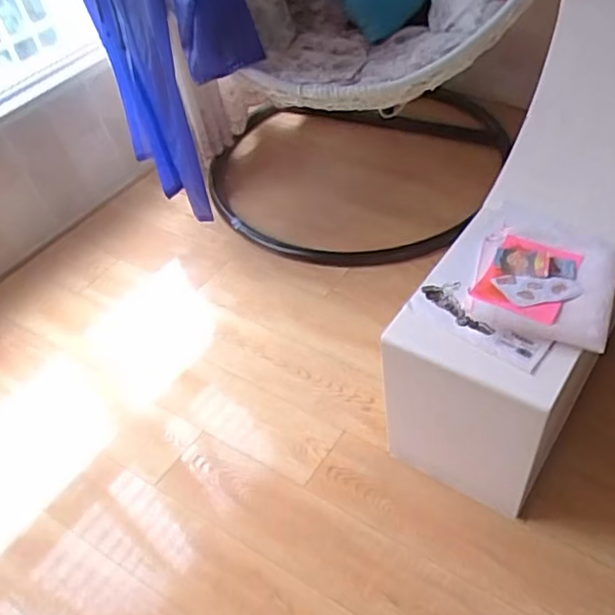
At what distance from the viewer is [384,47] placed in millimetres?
1510

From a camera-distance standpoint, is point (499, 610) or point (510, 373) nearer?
point (510, 373)

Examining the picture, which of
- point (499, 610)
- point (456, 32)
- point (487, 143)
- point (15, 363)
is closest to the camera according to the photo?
point (499, 610)

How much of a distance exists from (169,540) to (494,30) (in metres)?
1.28

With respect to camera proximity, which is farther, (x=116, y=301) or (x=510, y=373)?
(x=116, y=301)

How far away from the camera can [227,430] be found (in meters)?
1.43

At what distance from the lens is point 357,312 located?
162.8 centimetres

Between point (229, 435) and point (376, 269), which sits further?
point (376, 269)

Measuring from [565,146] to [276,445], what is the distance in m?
0.95

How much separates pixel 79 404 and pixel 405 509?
1.06 meters

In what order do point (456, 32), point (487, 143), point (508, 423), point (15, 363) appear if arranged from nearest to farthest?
point (508, 423) < point (456, 32) < point (15, 363) < point (487, 143)

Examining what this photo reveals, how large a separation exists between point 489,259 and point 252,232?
37.01 inches

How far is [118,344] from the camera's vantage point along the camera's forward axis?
6.174 feet

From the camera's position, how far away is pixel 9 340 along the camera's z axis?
166.8 cm

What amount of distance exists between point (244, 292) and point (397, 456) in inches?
26.94

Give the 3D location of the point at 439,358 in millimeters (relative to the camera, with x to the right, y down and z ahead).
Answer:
(229, 89, 1010)

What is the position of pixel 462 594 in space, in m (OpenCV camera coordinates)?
(0.302, 0.562, 1.093)

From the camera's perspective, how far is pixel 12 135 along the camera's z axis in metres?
1.76

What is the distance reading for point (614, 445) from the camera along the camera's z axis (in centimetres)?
122.0

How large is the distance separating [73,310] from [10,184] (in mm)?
403

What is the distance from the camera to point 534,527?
3.790ft

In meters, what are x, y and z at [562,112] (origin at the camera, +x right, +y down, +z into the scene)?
(0.556, -0.422, 1.291)

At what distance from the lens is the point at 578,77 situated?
4.210ft
